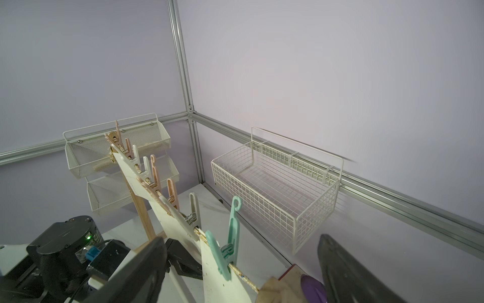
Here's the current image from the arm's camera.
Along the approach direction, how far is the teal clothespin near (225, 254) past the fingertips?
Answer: 4.1 cm
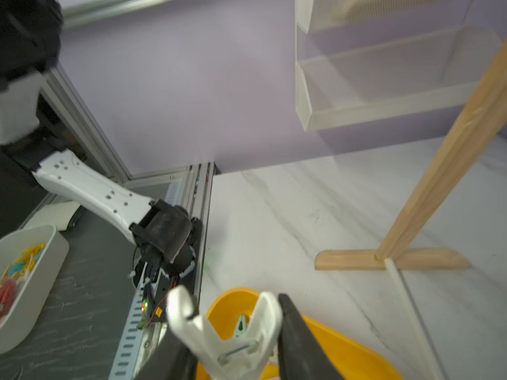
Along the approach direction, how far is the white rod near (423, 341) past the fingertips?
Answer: 10.6 cm
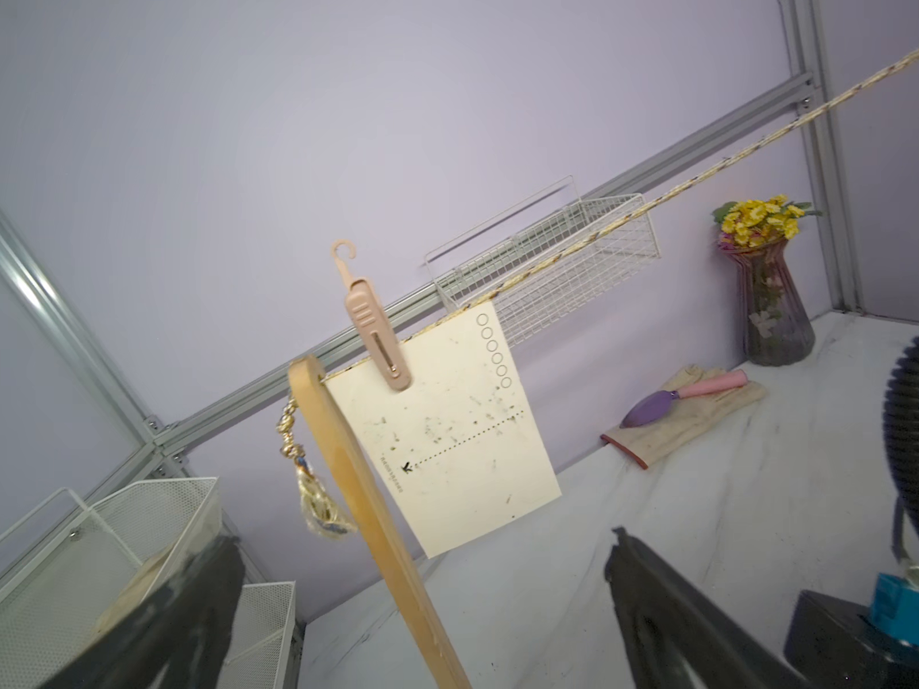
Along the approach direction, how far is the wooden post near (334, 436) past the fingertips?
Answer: 9.5 cm
